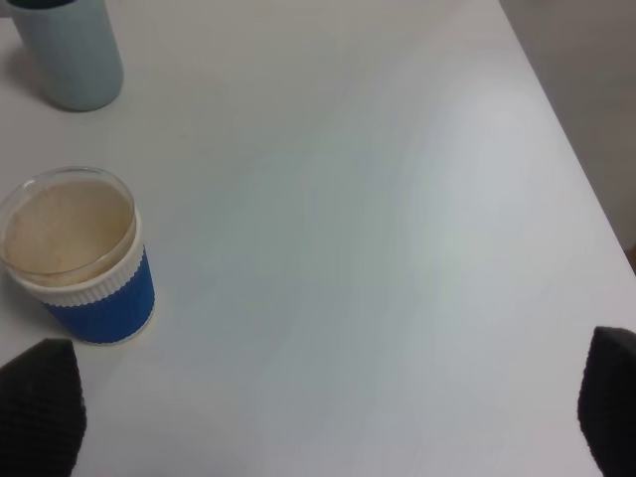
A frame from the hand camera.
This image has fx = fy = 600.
From the camera, how far is the blue cup at (x=84, y=262)? Roughly is fine. Tell me briefly.
Answer:
Depth: 315 mm.
Is the blue cup at (x=84, y=262) positioned to the left or right of the gripper in this frame? Tell me briefly.
Answer:
The blue cup at (x=84, y=262)? left.
